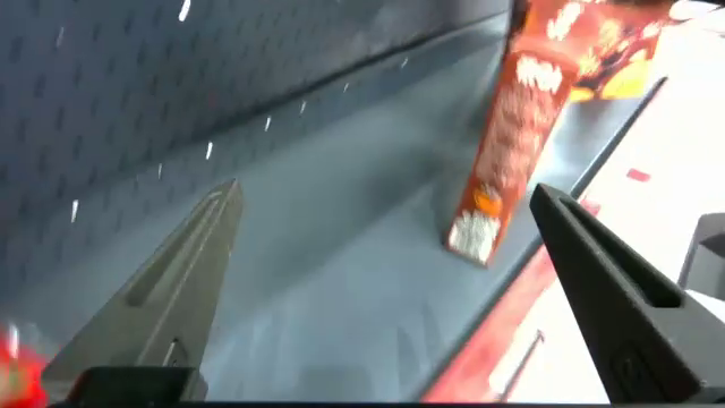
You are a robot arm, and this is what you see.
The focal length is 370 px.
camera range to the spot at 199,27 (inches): 13
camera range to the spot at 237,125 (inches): 16
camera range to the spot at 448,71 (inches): 24
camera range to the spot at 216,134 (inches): 15
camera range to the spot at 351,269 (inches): 13
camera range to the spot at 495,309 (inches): 11
